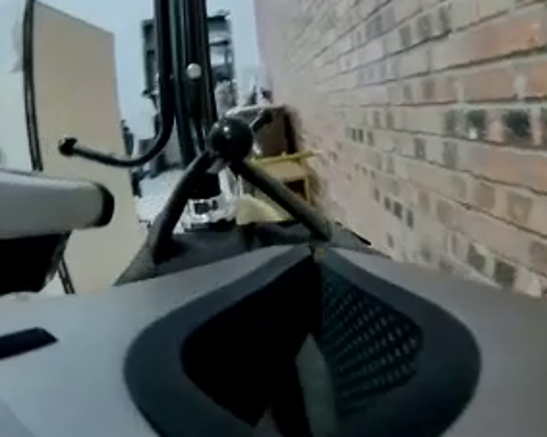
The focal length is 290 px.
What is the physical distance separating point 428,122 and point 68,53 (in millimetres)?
1889

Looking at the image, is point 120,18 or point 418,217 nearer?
point 418,217

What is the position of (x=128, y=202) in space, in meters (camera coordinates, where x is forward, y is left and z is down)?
(2.068, 1.023, -0.070)

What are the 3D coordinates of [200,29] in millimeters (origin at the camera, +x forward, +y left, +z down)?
(207, 67, -149)

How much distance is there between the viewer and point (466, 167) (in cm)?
41.4

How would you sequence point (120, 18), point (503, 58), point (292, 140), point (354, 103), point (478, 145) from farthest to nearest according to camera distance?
1. point (120, 18)
2. point (292, 140)
3. point (354, 103)
4. point (478, 145)
5. point (503, 58)

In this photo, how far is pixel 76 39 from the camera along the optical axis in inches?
55.30

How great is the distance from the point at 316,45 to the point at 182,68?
1.06 m

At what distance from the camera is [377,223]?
0.87m

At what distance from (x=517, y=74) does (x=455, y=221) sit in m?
0.30

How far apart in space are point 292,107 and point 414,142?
57.96 inches

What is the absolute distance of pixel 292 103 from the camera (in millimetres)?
1861

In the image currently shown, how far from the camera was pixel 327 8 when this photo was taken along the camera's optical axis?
82.5 centimetres

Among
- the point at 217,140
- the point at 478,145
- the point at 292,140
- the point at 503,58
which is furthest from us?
the point at 292,140

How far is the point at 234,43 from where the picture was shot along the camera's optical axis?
3.98m

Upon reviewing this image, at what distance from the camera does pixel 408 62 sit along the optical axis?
18.85 inches

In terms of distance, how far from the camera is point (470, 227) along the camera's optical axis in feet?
1.48

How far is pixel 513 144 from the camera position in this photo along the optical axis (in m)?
0.30

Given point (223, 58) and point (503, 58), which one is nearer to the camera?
point (503, 58)

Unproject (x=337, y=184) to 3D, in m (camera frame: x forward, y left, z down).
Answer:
(1.216, -0.265, -0.134)

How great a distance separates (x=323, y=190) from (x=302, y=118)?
47.6 centimetres

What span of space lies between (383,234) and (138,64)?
4.68 m

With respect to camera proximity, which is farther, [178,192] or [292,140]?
[292,140]
